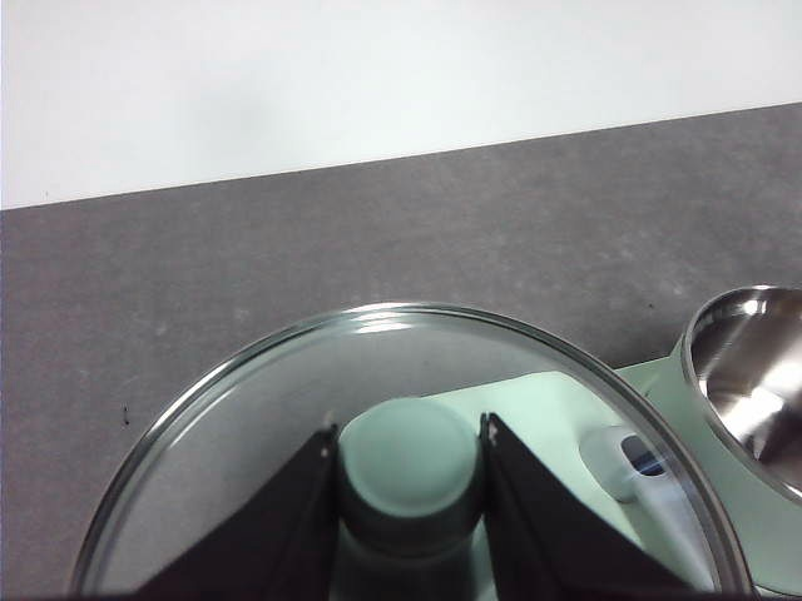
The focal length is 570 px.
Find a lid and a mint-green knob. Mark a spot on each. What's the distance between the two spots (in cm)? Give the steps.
Lid: at (471, 362), depth ≈ 18.7 cm
Mint-green knob: at (410, 457), depth ≈ 10.9 cm
Difference across the image ≈ 2.2 cm
Depth difference = 18.7 - 10.9 = 7.8 cm
Distance = √(difference across the image² + depth difference²) = √(2.2² + 7.8²) = 8.1 cm
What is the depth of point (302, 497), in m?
0.090
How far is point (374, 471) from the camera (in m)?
0.107
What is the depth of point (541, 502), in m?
0.085
